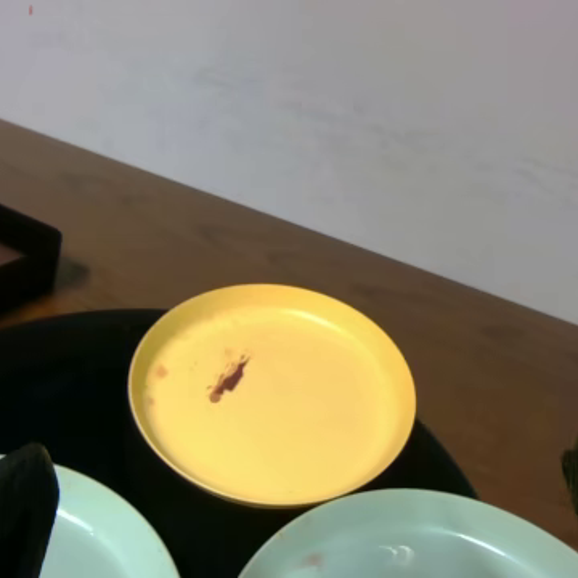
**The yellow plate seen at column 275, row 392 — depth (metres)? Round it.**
Along the camera's viewing axis, the yellow plate seen at column 275, row 392 is 0.36 m out.

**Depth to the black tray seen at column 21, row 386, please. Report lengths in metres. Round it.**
From the lens, the black tray seen at column 21, row 386 is about 0.33 m away.

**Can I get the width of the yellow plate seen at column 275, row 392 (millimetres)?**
Edge to edge, the yellow plate seen at column 275, row 392 spans 182 mm.

